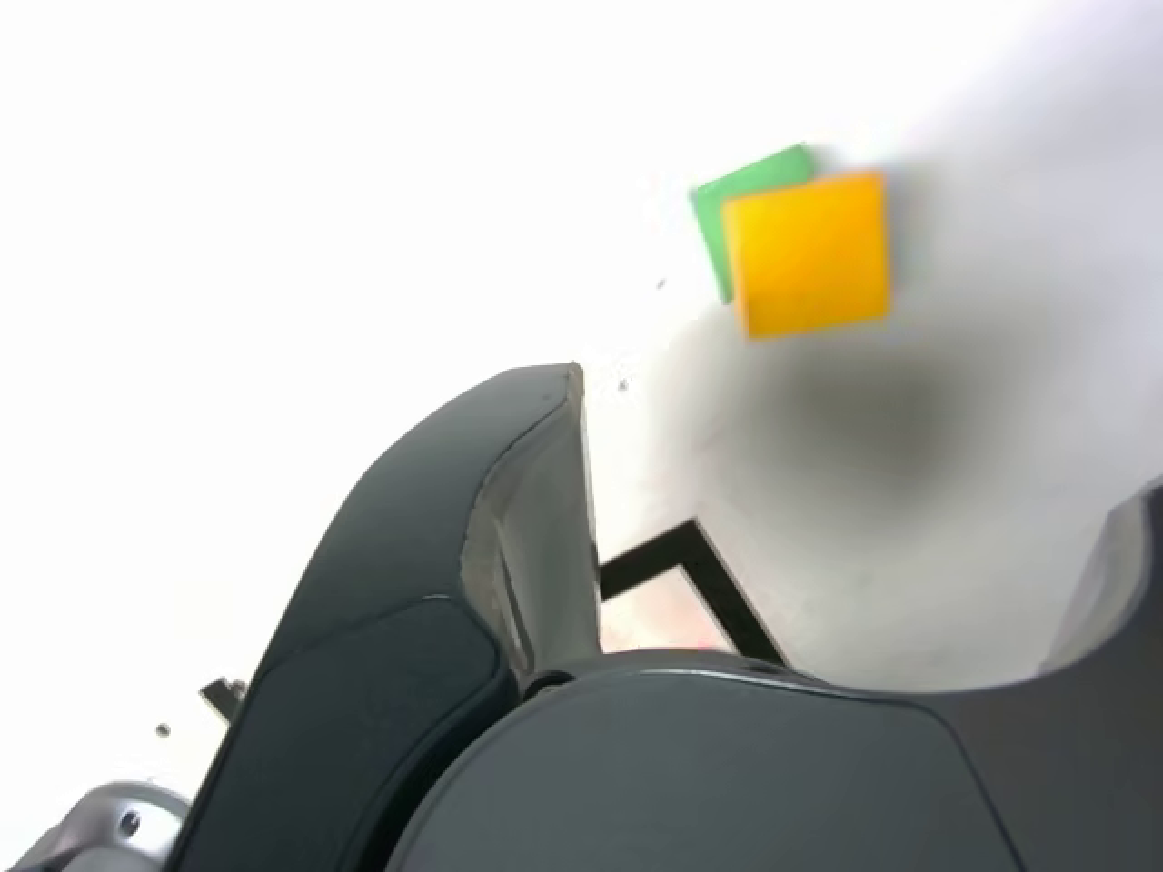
<question>How much is the width of the yellow cube @ 809,253 (millimeters)? A rough figure will do.</question>
<answer>about 46 mm</answer>
<question>Say the depth of the yellow cube @ 809,253. I need it in millimeters. A rough figure will do.</question>
<answer>about 215 mm</answer>
<question>How far into the scene is the green cube @ 716,209, counting from the camera (millimeters)? A rough figure will do.</question>
<answer>about 233 mm</answer>
